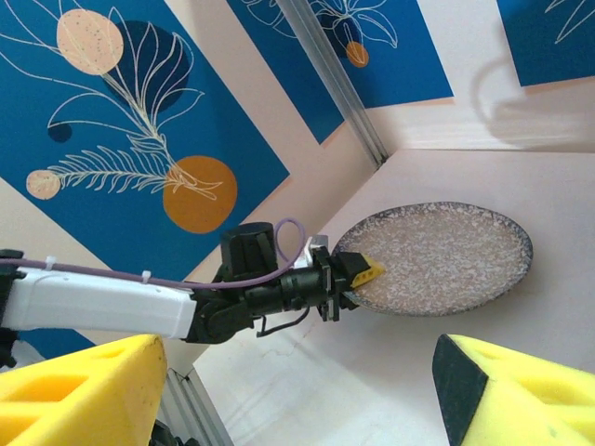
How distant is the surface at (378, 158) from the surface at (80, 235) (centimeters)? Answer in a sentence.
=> That's roughly 71.5 centimetres.
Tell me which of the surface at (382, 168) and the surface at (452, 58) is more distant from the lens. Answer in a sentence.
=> The surface at (382, 168) is the farther one.
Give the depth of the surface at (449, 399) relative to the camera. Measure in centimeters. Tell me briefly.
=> Estimated at 8.7 centimetres.
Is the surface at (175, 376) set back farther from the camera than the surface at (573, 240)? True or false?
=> True
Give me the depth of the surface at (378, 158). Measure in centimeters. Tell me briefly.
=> Roughly 97.2 centimetres from the viewpoint.
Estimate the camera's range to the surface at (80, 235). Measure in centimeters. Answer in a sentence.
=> I'd say 65.6 centimetres.
